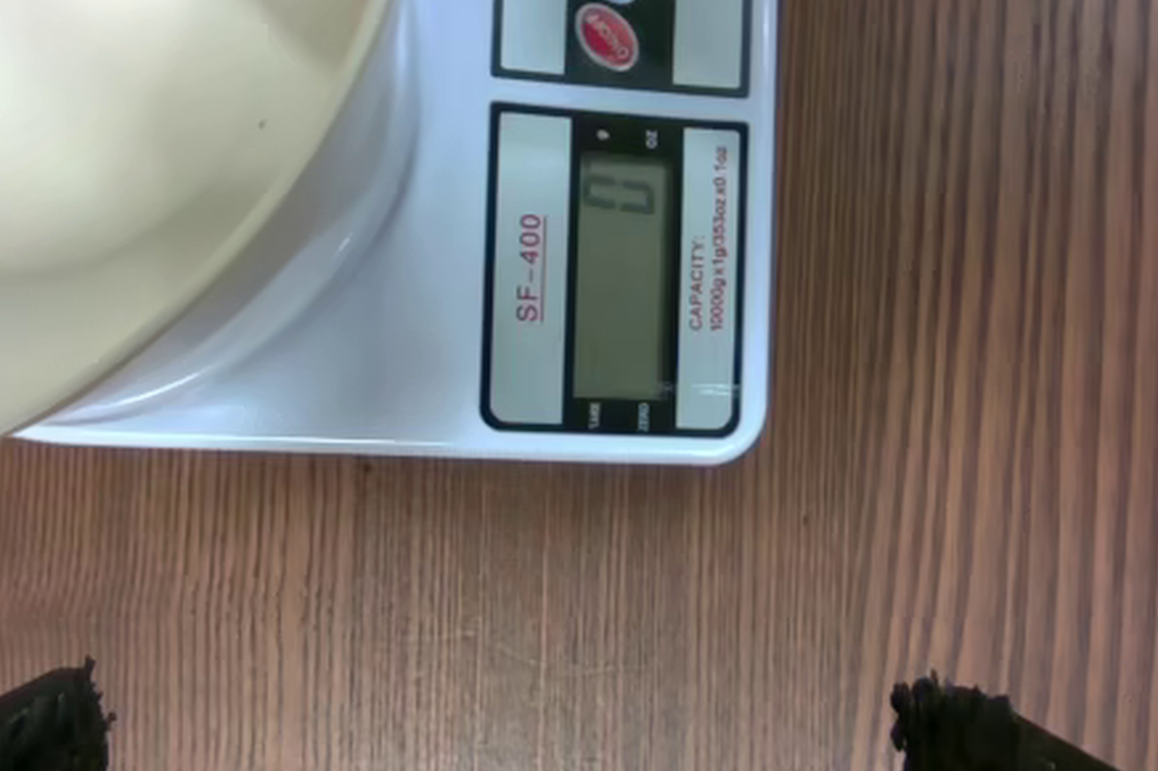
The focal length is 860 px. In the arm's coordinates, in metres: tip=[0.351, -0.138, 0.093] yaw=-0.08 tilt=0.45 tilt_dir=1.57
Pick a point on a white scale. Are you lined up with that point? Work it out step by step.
White scale: at (502, 300)
Going straight down, the gripper lands at: (536, 560)
Error right in the image ~ -0.008 m
Error up in the image ~ 0.057 m
Image right, in the arm's axes = (cos(yaw), sin(yaw)) = (cos(-0.08), sin(-0.08)) = (0.997, -0.080)
Image up, in the arm's axes = (-sin(yaw), cos(yaw)) = (0.080, 0.997)
Move = error right * image right + error up * image up = -0.008 * (0.997, -0.080) + 0.057 * (0.080, 0.997) = (-0.003, 0.057) m
Target = tip + move = (0.351, -0.138) + (-0.003, 0.057) = (0.348, -0.081) m
Distance to move = sqrt((-0.003)**2 + 0.057**2) = 0.057 m
Lined up (within 0.02 m)? 0.057 >= 0.02, so no
